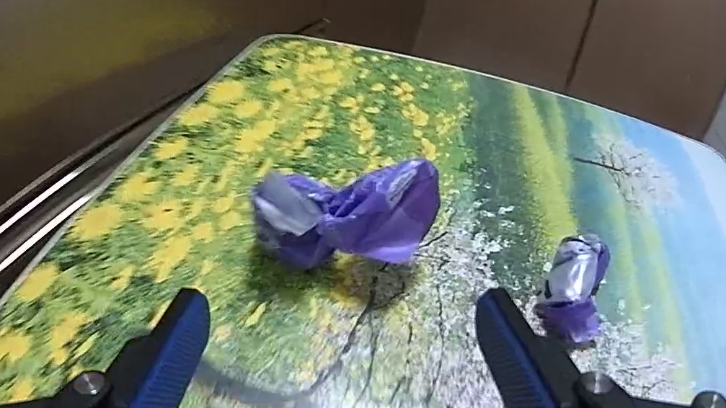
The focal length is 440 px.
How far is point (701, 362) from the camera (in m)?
0.187
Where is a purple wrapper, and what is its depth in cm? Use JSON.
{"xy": [567, 312], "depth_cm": 19.7}
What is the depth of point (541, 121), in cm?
39.1
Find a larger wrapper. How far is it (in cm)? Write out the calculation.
Position in the image: (379, 218)
Endpoints: (255, 224), (438, 208)
Size in the image = sqrt((438 - 255)^2 + (224 - 208)^2) = 184 px
Actual size: about 8.8 cm
Depth = focal length * actual size / size in the image = 440 * 8.8 / 184 = 21.0 cm
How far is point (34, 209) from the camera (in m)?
0.286
